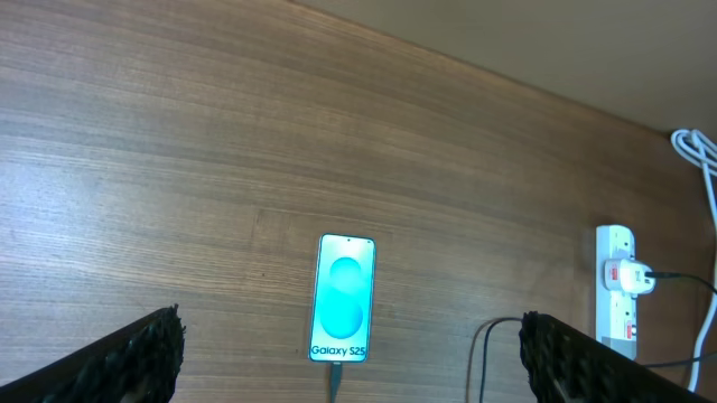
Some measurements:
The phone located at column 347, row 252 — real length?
14.4 centimeters
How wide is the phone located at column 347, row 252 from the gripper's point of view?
7.0 centimeters
